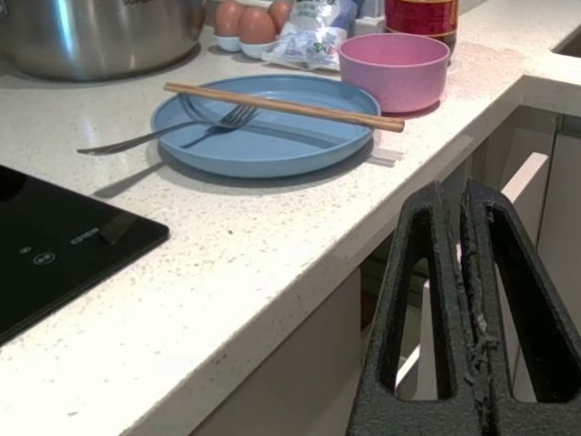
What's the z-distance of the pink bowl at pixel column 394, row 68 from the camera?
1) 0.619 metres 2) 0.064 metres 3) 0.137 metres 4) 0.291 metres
1
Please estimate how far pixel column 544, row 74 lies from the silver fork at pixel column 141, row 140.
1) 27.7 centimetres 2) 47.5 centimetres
2
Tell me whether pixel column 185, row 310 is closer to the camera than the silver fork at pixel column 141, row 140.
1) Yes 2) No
1
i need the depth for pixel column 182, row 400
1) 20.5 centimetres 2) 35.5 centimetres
2
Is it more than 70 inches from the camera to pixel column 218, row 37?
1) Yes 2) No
2
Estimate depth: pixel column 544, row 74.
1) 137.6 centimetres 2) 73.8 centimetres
2
